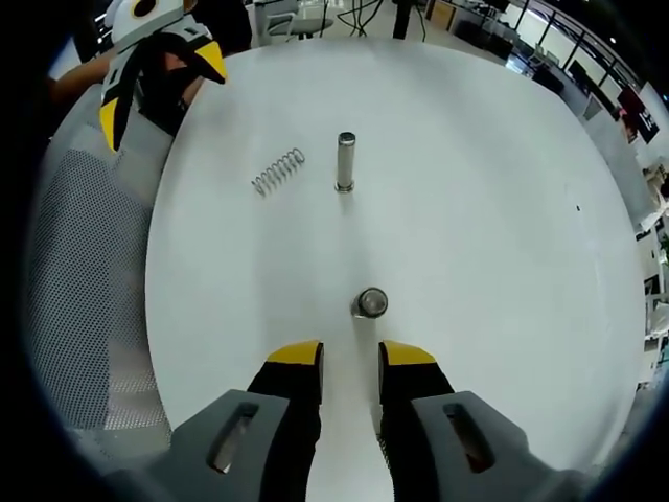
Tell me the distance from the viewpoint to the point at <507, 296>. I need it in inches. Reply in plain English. The distance from the camera to the point at <507, 296> is 6.1 in.
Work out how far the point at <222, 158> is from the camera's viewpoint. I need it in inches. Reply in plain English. The z-distance from the camera to the point at <222, 158> is 7.7 in.
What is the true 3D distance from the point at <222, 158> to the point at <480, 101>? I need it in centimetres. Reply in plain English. The Euclidean distance from the point at <222, 158> to the point at <480, 101> measures 39.1 cm.
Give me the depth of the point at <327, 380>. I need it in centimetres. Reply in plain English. The point at <327, 380> is at a depth of 13.4 cm.
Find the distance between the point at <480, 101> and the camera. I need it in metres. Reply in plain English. From the lens, the point at <480, 101> is about 0.257 m away.
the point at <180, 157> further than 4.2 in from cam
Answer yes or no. Yes.
